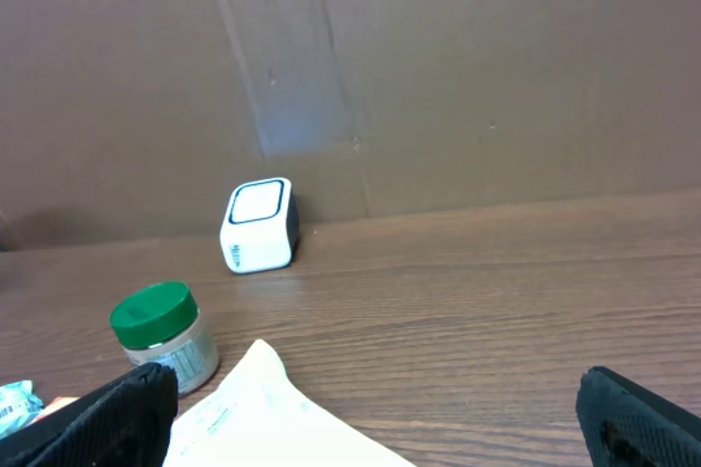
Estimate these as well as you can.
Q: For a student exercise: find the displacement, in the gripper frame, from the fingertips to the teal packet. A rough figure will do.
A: Move 32 cm left, 22 cm down and 19 cm forward.
